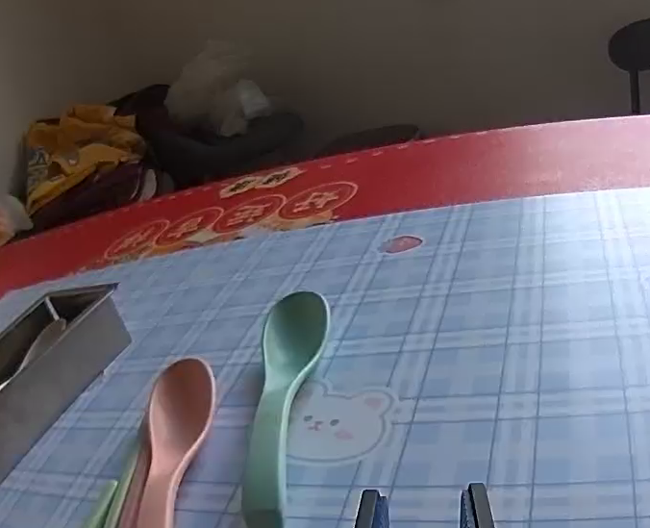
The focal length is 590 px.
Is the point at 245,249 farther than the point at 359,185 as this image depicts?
No

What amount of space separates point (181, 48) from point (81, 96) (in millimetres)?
273

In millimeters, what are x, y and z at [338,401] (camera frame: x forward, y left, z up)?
(261, -6, -61)

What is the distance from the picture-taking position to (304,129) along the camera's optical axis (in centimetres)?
140.4

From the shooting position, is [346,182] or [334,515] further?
[346,182]

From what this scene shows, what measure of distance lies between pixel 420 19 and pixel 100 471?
1.187 meters

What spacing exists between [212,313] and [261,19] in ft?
3.685

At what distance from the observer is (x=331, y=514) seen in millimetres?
201

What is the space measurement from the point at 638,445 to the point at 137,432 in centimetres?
23.8

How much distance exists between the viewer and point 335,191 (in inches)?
21.38

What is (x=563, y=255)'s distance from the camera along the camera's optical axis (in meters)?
0.317

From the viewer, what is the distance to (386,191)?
50.3cm

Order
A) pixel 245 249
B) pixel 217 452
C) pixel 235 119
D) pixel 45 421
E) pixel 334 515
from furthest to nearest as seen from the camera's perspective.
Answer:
pixel 235 119, pixel 245 249, pixel 45 421, pixel 217 452, pixel 334 515

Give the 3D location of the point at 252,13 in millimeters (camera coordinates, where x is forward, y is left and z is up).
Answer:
(1327, 187, 598)

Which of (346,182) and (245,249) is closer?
(245,249)

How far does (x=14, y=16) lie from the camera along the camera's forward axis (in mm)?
1131

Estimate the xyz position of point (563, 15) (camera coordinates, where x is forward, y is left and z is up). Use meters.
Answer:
(1.114, -0.475, 0.546)

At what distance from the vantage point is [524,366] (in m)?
0.241

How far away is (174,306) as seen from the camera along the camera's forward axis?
42.1cm

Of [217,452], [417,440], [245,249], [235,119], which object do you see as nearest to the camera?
[417,440]

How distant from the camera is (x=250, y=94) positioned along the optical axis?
1188 mm

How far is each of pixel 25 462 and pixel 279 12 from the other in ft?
4.015

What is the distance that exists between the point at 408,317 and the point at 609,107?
1.090m
